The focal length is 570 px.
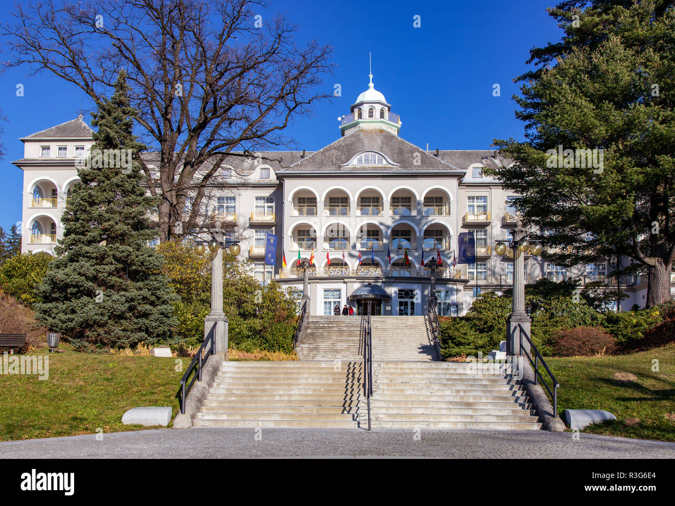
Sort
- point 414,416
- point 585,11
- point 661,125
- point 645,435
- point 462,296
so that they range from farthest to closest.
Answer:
point 462,296 → point 585,11 → point 661,125 → point 414,416 → point 645,435

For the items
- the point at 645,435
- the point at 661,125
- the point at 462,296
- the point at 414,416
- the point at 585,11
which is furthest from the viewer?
the point at 462,296

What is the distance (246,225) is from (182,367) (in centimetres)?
3270

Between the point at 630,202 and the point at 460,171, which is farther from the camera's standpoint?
the point at 460,171

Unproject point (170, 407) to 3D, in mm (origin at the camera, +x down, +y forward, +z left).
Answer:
(3537, 12959, 3822)

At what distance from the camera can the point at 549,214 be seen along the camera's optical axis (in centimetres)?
2605

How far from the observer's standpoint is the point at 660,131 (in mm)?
21889

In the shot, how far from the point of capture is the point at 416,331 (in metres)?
30.7

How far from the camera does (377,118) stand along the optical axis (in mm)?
53588

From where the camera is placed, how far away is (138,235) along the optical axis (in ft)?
72.3

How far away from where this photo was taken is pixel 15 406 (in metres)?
12.7

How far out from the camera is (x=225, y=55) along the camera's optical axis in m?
29.9

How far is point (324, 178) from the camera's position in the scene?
146 ft

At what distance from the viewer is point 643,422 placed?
1191 centimetres

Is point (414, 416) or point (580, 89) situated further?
point (580, 89)

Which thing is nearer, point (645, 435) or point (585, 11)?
point (645, 435)

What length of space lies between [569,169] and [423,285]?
1898 centimetres

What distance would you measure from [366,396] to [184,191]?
59.9ft

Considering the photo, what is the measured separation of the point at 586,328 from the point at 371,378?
11.1m

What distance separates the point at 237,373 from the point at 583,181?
51.9 feet

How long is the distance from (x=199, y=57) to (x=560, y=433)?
2565cm

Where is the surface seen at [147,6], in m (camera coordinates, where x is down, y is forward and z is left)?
(-12.24, 28.17, 9.41)

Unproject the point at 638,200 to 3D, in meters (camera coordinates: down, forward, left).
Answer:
(-2.44, 26.20, -13.91)
